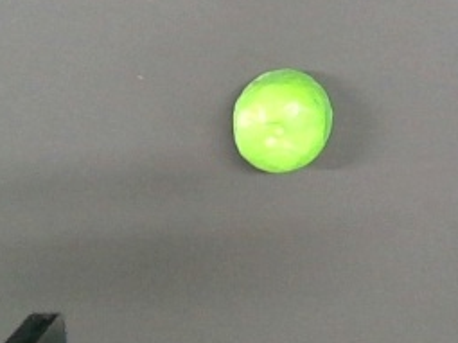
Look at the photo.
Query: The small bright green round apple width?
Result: 2.8 in
